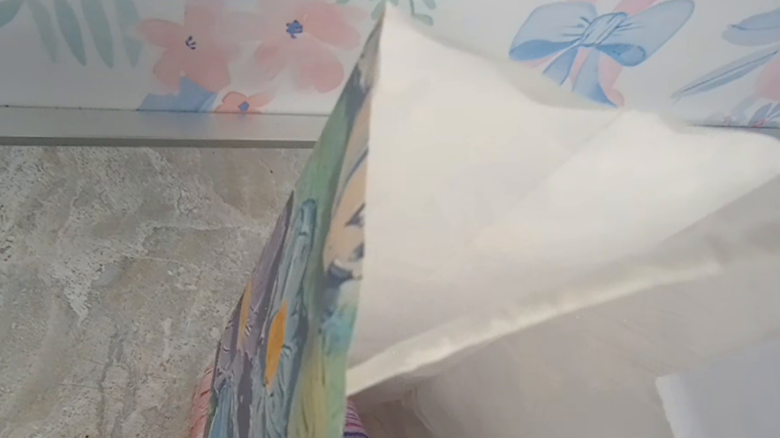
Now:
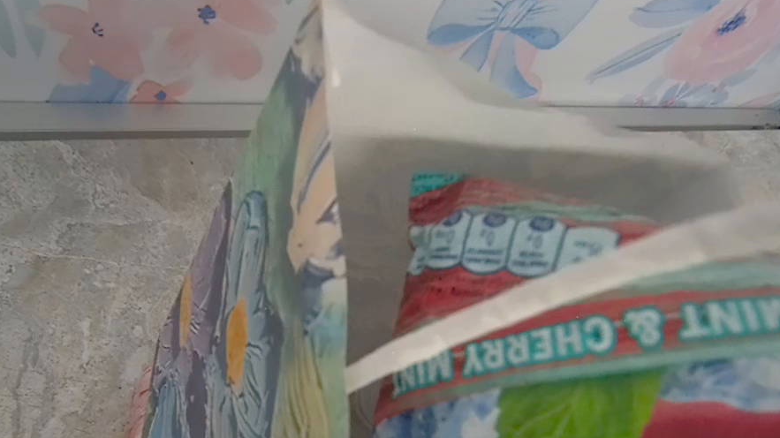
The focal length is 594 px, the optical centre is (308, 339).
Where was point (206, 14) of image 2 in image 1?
[293, 28]
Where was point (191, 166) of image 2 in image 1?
[270, 175]
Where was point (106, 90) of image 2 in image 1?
[193, 100]
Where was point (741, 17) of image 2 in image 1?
out of view
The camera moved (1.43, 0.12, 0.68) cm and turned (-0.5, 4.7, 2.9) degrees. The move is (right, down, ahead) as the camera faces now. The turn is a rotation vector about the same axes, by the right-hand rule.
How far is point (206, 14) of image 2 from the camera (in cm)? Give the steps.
In image 1: (293, 28)
Lens distortion: small, but non-square pixels can throw off triangulation
Estimated depth ≈ 37.6 cm
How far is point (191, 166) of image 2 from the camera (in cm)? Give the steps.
In image 1: (270, 175)
Lens distortion: small, but non-square pixels can throw off triangulation
Estimated depth ≈ 40.2 cm
